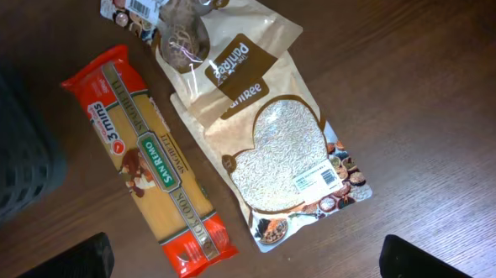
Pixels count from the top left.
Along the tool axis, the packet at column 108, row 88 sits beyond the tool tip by 26.8cm.
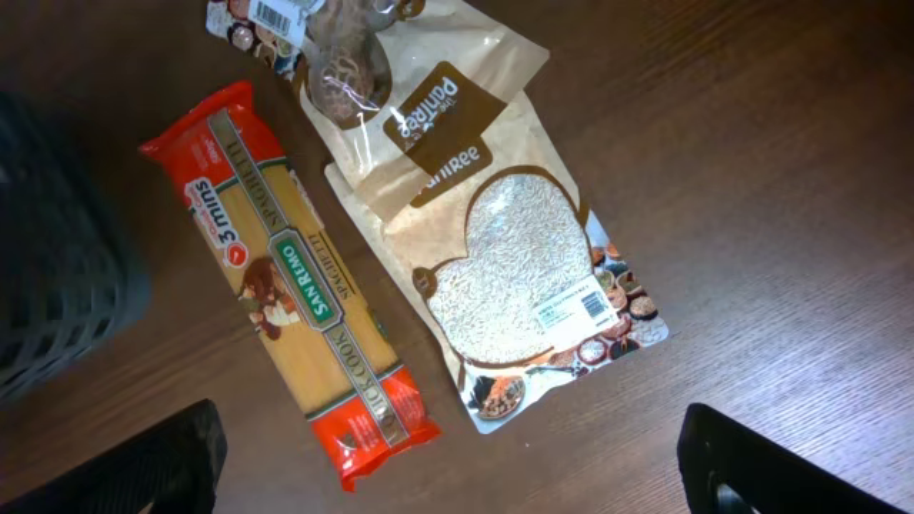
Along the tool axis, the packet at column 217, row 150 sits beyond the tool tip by 27.1cm.
